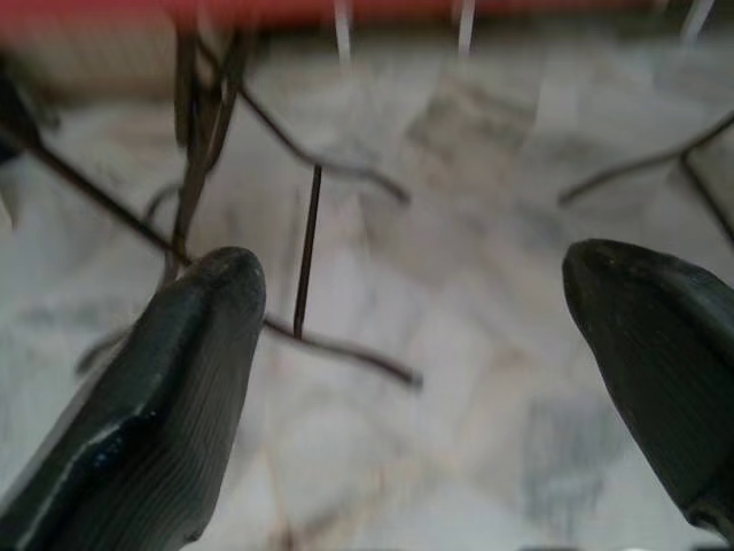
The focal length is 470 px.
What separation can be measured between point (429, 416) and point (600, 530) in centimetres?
29.5

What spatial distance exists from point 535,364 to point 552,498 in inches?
8.85

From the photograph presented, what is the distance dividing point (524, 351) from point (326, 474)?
41.5cm

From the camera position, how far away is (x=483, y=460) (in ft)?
2.44

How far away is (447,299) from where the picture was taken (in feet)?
3.06

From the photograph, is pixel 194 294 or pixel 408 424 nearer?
pixel 194 294

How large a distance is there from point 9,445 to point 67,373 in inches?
5.59

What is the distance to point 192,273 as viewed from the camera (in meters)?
0.08

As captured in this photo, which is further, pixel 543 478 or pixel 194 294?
pixel 543 478

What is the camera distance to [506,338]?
0.87 meters

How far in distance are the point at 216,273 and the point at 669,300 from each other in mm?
71

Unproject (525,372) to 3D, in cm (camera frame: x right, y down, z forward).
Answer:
(28.3, 18.9, 82.9)

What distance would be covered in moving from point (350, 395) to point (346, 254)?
1.100 ft

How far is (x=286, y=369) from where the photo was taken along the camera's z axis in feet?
2.83

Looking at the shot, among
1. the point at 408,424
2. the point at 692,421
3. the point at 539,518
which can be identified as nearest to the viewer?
the point at 692,421

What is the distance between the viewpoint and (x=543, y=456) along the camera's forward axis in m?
0.74

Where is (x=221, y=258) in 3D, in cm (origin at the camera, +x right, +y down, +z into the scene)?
(-2.8, -0.2, 8.7)

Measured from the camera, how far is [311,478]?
0.74m

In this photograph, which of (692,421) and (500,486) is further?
(500,486)

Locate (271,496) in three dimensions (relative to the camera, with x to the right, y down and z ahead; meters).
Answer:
(-0.156, 0.363, 0.724)

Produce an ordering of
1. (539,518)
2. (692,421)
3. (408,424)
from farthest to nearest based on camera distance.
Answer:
(408,424) > (539,518) > (692,421)

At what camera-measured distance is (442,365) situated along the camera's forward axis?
0.84 meters

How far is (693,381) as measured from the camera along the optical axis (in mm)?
64
